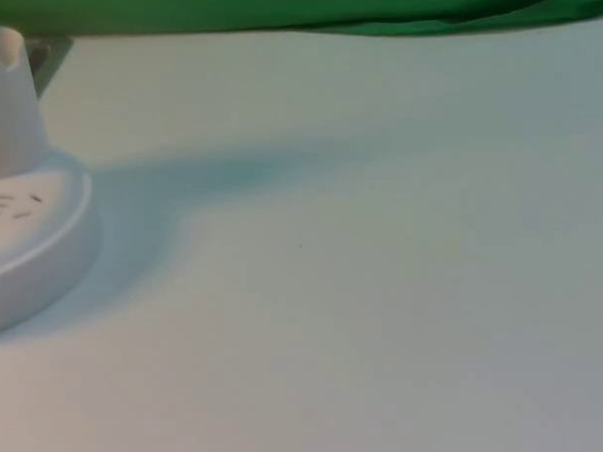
[request] Which of the surface at (310,429) and the surface at (478,192) is the camera farther from?
[reply] the surface at (478,192)
[request] What depth does the camera see the surface at (250,340) at?
[reply] roughly 36.5 centimeters
[request] Estimate the distance that separates the surface at (478,192) and the surface at (429,386).
[reply] roughly 13.9 centimeters
[request] What's the camera's distance to the surface at (429,386)?
[reply] roughly 33.4 centimeters
